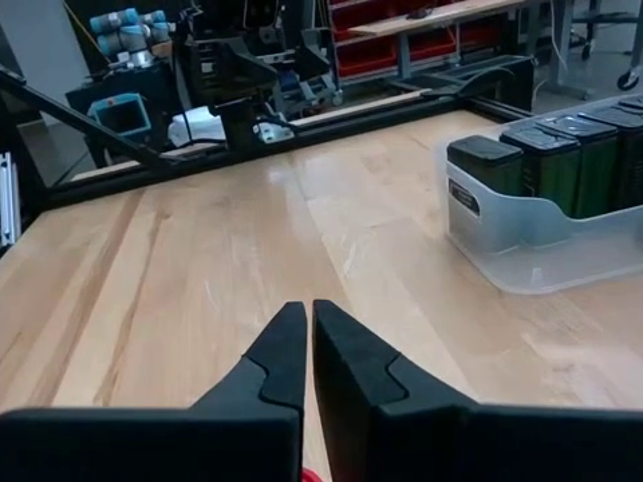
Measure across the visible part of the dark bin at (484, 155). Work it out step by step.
Actual size ~ 5.7 cm
Opposite edges: (447, 151), (520, 174)
Size in the image = sqrt((520 - 447)**2 + (174 - 151)**2) = 77 px
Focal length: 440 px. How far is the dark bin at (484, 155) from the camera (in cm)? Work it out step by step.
Depth = focal length * actual size / size in the image = 440 * 5.7 / 77 = 32.6 cm
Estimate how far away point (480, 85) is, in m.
0.693
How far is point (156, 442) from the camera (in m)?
0.036
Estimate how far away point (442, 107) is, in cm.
71.3
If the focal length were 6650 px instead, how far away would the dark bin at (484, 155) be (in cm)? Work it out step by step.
Depth = focal length * actual size / size in the image = 6650 * 5.7 / 77 = 492.3 cm
